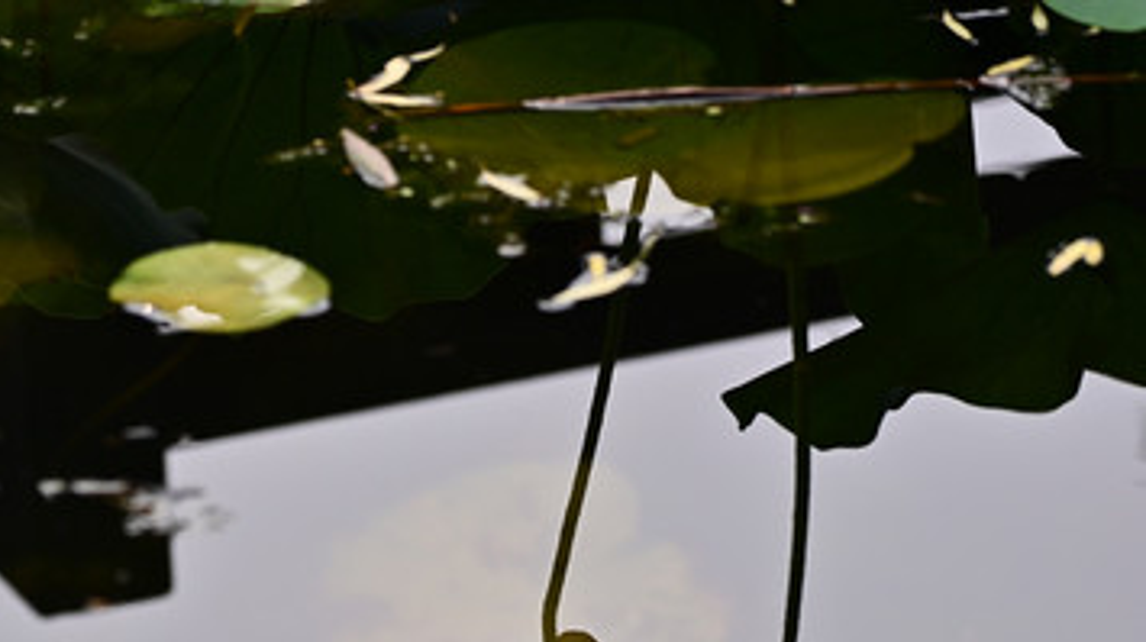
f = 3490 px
What depth does the camera see the small round leaf at pixel (221, 288) at in cm?
Answer:
193
how long is the small round leaf at pixel (221, 288)
In cm, please.
Answer:
12
